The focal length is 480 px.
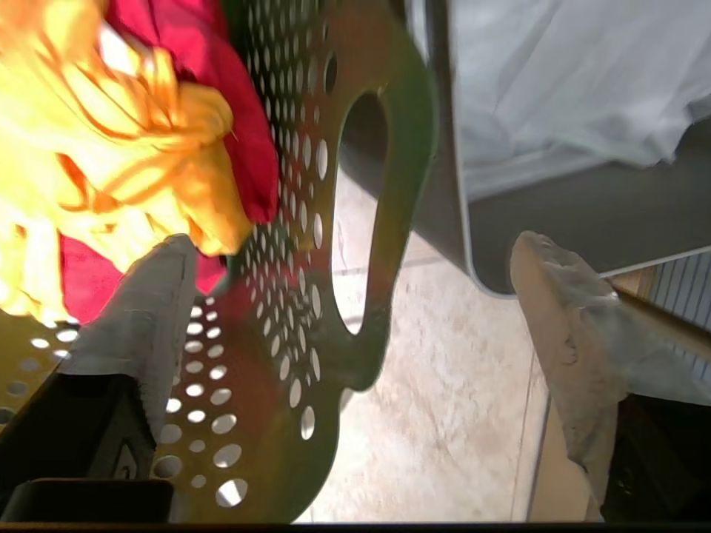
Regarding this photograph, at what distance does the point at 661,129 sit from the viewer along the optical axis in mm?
397

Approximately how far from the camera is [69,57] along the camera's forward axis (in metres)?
0.299

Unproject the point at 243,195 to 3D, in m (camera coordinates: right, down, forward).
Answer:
(-0.092, -0.058, 0.385)

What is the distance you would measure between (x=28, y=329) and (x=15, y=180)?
0.153 m

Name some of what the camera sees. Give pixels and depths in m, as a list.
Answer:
- clothes [61,148]: 0.309 m
- grey bin [580,213]: 0.387 m

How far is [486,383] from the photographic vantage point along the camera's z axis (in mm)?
732

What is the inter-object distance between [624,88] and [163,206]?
0.362 m

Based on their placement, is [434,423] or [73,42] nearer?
[73,42]

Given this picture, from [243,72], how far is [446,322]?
1.414 ft

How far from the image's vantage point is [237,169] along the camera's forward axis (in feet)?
1.232

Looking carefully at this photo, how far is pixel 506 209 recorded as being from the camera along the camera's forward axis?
0.411 m

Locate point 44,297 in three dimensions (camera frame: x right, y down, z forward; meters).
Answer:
(-0.277, 0.027, 0.400)

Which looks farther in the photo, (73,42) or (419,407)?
(419,407)

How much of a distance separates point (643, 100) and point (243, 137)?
309mm

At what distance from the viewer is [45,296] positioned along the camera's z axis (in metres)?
0.398

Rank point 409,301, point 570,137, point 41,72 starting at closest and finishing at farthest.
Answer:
point 41,72
point 570,137
point 409,301

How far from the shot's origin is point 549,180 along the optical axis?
17.64 inches

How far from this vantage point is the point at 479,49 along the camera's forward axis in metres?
0.407
